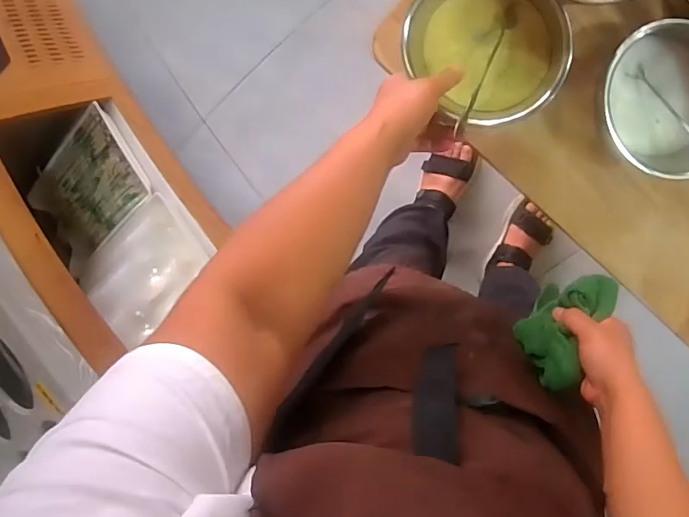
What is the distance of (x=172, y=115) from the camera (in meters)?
1.199

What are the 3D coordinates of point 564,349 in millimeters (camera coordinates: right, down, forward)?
(203, 89, 468)

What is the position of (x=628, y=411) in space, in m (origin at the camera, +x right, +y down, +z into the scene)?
(0.232, 0.137, 0.391)

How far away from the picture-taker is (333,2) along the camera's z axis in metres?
1.011

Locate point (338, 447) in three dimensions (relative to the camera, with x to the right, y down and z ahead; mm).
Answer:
(-7, 94, 255)

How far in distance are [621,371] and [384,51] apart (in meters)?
0.416

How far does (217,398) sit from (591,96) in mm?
488

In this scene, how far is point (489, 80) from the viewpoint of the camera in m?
0.534

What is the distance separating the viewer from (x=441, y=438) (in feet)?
1.069

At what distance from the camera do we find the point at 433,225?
1003 millimetres

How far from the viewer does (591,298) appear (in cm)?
46.6

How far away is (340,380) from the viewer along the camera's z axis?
44.2 cm

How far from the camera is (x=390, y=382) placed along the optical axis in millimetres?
432

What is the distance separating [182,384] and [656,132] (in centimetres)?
52.0

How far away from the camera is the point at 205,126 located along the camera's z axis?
46.88 inches
